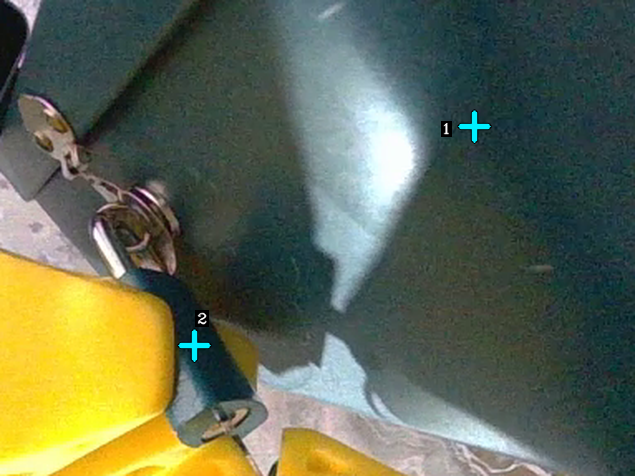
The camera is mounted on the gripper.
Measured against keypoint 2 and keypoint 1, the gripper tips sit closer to keypoint 2.
